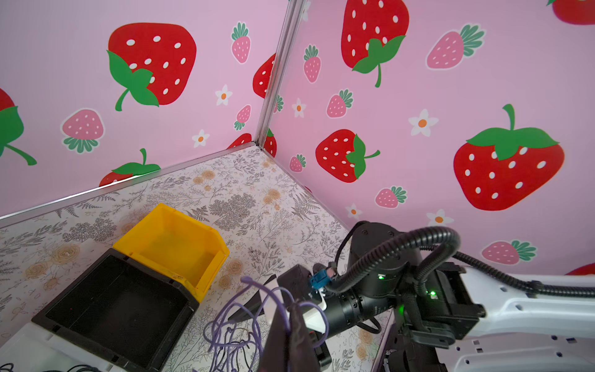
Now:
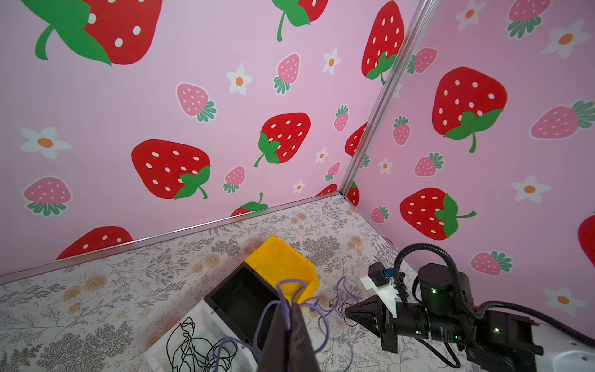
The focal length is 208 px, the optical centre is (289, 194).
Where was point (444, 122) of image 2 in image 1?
[353, 52]
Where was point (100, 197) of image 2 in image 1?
out of view
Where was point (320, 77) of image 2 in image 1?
out of view
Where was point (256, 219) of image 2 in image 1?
[141, 185]
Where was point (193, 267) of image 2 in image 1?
[27, 271]
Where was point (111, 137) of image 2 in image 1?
out of view
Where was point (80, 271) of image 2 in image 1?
out of view
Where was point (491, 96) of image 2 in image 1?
[395, 18]
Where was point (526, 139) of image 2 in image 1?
[422, 70]
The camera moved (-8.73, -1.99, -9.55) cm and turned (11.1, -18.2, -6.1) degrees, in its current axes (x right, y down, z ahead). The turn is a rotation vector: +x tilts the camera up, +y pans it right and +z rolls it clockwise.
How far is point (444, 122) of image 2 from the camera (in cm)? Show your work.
Match in image 1: (353, 52)
Lens distortion: small, but non-square pixels can throw off triangulation
Depth: about 63.3 cm
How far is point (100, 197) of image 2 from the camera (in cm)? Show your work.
Match in image 1: out of view, so can't triangulate
Depth: about 49.4 cm
